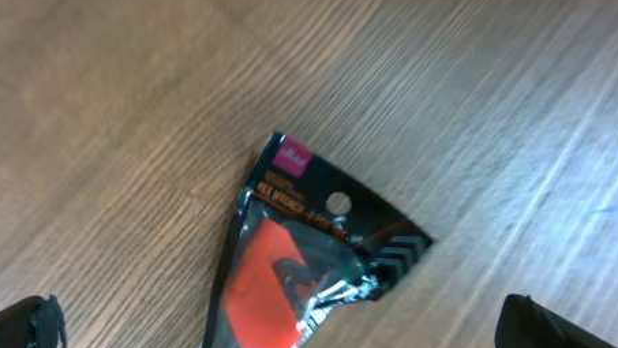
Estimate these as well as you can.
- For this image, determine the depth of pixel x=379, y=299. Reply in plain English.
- In this image, the depth of pixel x=379, y=299 is roughly 207 millimeters.
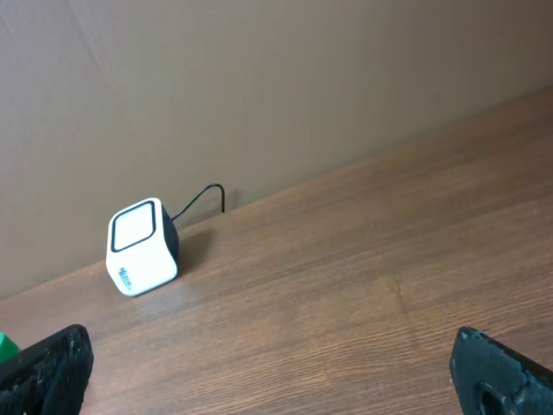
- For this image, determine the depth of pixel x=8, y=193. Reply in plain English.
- In this image, the depth of pixel x=8, y=193 is roughly 638 millimeters.
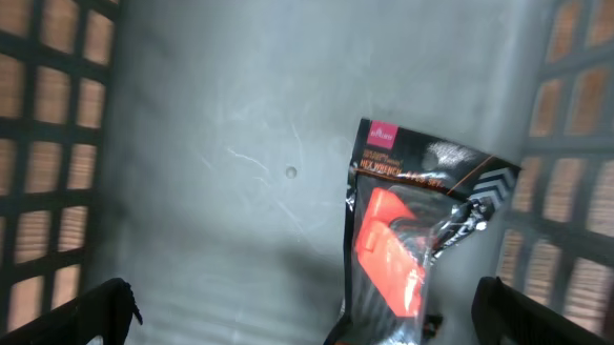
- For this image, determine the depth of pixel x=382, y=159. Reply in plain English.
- In this image, the depth of pixel x=382, y=159 is roughly 186 millimeters.
